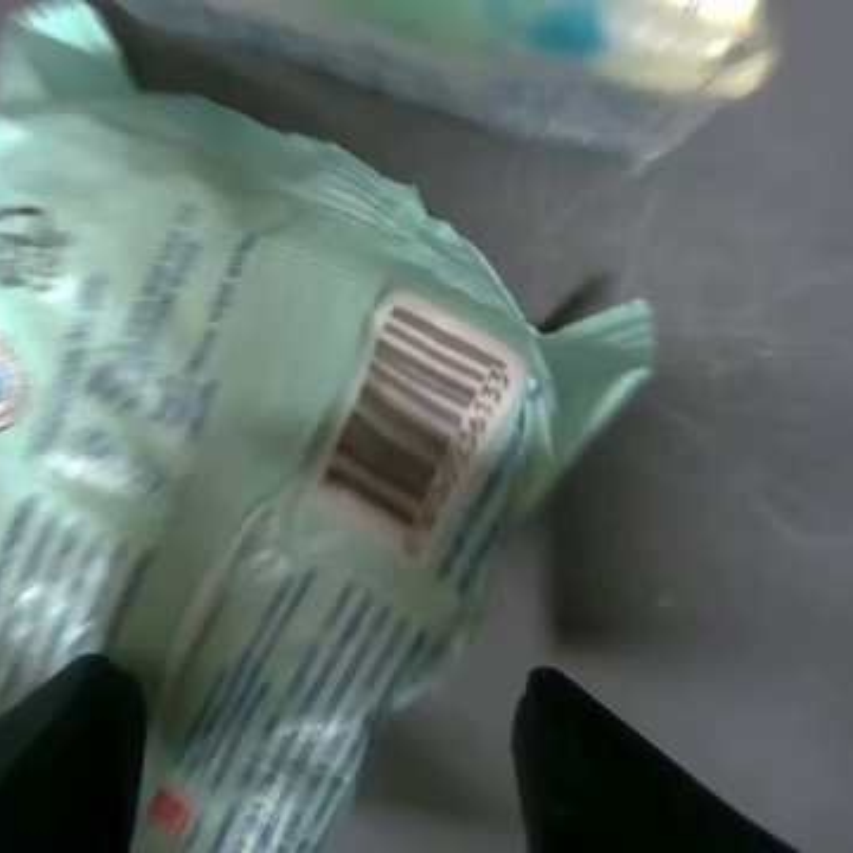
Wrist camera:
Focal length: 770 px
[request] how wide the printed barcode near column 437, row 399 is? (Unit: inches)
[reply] About 0.6 inches.
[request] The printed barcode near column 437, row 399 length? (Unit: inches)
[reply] About 0.9 inches.
